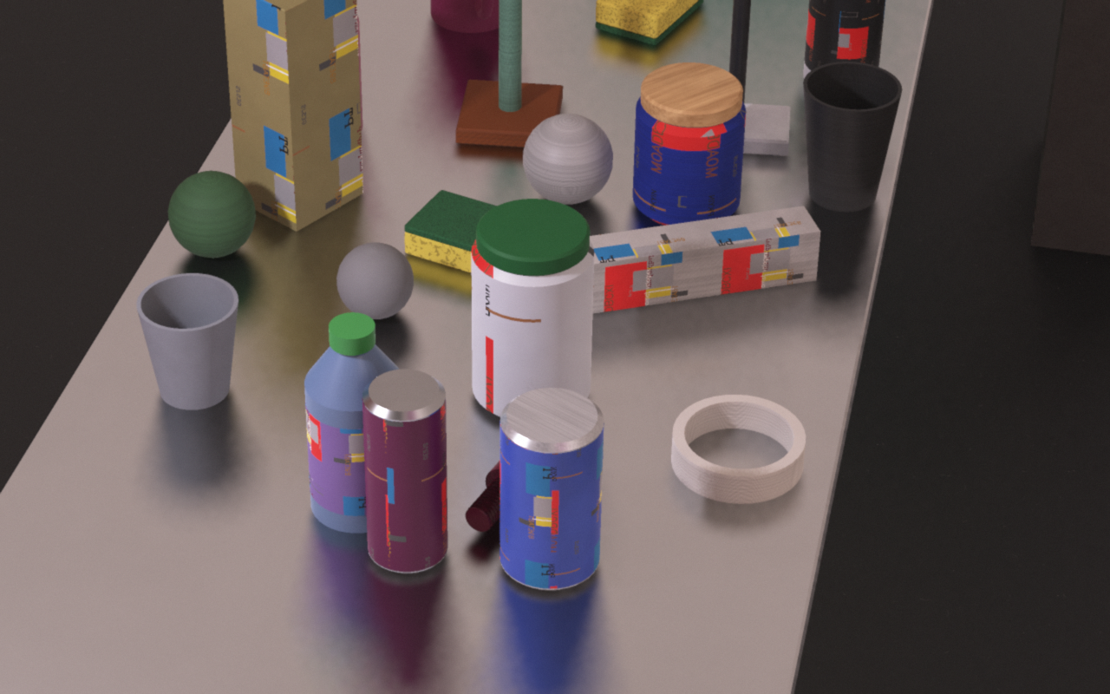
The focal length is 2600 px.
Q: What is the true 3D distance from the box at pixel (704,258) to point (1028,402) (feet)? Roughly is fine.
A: ~4 ft
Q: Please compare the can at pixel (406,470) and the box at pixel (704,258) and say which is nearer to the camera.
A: The can
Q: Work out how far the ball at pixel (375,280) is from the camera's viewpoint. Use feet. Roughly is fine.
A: ~6 ft
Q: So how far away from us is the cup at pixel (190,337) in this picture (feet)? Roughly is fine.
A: ~6 ft
